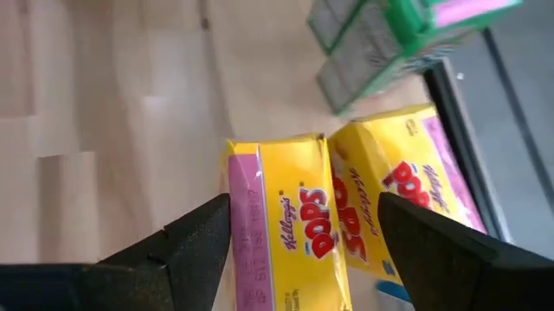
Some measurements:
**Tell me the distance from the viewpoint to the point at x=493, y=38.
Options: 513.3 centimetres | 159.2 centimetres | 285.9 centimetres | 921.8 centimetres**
159.2 centimetres

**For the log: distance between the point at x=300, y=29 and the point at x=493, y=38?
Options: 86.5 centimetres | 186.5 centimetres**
186.5 centimetres

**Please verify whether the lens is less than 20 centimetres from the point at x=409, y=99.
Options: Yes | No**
No

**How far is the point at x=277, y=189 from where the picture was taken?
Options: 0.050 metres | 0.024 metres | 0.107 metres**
0.107 metres

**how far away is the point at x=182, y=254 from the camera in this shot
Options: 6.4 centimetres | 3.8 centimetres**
6.4 centimetres

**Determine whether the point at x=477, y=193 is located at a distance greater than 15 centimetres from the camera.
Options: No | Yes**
Yes

